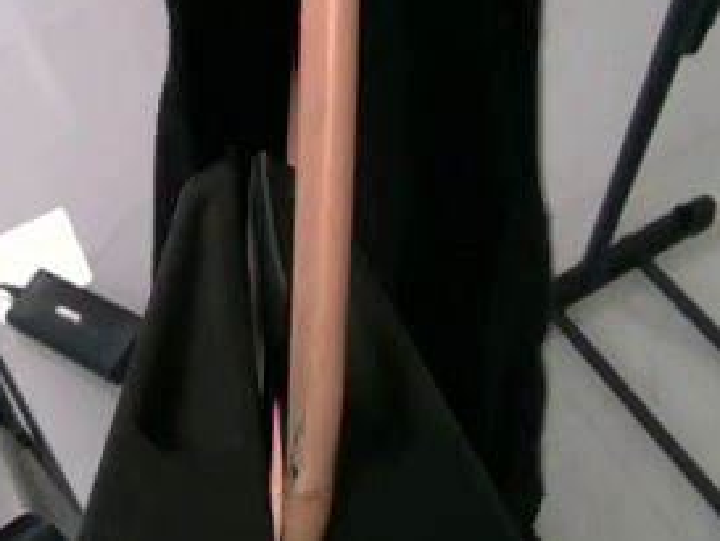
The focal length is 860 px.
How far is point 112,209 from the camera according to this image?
1286 mm

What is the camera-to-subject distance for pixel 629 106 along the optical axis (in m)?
1.335

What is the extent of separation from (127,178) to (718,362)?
0.850 meters

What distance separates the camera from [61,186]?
1307 millimetres

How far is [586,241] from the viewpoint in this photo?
1.254 meters

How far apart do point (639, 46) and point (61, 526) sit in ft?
4.014

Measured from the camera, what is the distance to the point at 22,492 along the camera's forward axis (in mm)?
383

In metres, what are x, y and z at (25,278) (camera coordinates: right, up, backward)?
(-0.507, -0.013, -1.238)

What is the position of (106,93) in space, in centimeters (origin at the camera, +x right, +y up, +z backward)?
(-42.5, 30.1, -138.2)

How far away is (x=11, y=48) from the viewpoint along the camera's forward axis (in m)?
1.440

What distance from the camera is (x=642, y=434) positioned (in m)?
1.144

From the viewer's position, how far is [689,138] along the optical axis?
1.307m

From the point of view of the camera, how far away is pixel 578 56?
1.381 metres

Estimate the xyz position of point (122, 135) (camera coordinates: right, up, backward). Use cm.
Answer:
(-38.5, 22.1, -134.6)
